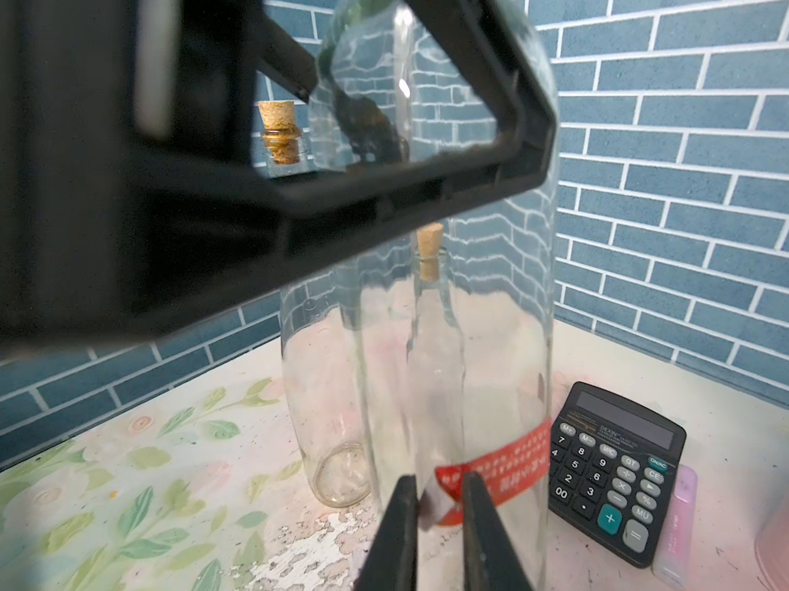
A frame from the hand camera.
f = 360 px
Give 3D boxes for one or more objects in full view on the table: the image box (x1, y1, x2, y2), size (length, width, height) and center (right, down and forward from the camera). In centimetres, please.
1. black calculator: [549, 382, 686, 568]; [14.6, 11.6, 3.8]; [22.2, 16.4, 36.2] cm

